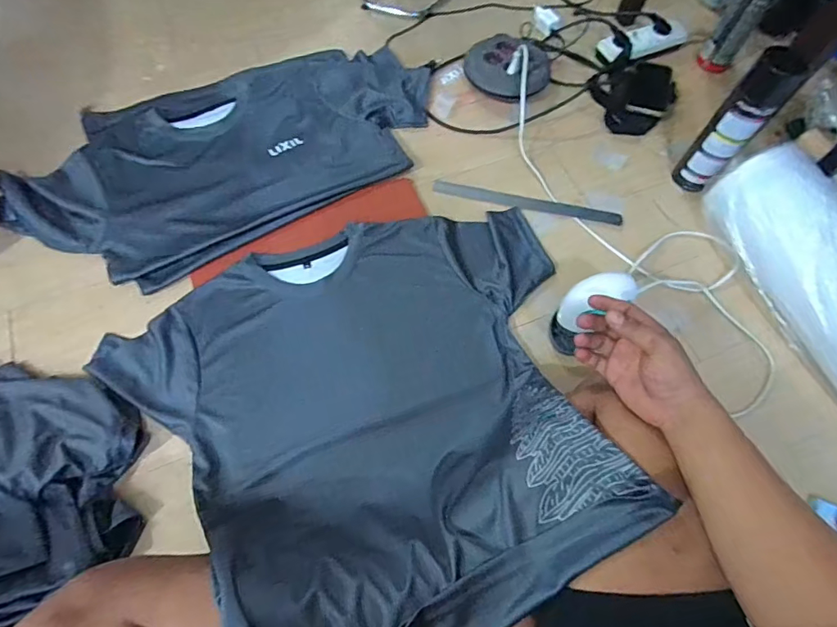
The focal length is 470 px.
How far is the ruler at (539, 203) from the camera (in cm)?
79.8
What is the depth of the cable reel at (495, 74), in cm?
90.3
